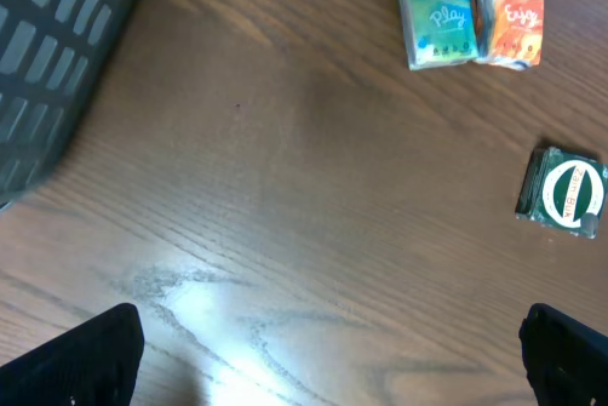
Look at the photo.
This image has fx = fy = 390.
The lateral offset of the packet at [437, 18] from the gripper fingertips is 3.3 inches to the right.
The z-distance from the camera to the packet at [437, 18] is 11.8 inches.
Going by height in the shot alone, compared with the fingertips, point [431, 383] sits lower.
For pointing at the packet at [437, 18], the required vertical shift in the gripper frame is up.
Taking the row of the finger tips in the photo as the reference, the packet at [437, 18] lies above it.
